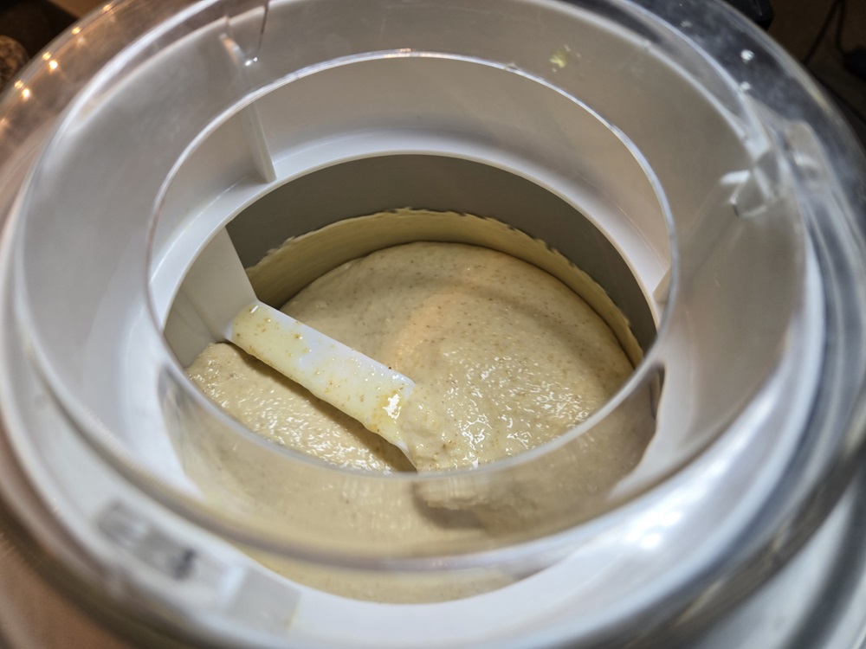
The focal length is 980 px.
| the white plastic paddle distance from lens | 30.1 cm |
| 3D distance between the white plastic paddle at pixel (294, 343) and pixel (160, 89) | 8.5 cm |
| depth of pixel (160, 89) | 25.9 cm |
| pixel (727, 292) → pixel (464, 192) length | 10.6 cm |
